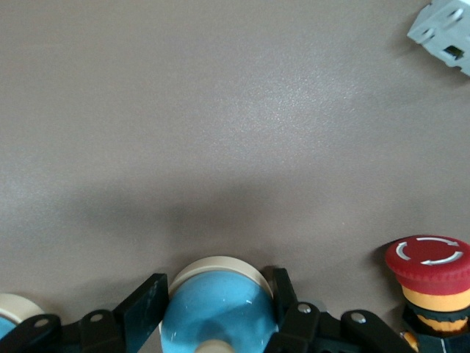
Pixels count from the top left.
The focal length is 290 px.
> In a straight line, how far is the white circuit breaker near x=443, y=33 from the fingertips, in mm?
About 170 mm.
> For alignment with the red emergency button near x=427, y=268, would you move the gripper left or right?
Going by the photo, right.
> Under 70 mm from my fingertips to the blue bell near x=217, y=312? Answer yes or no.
Yes.
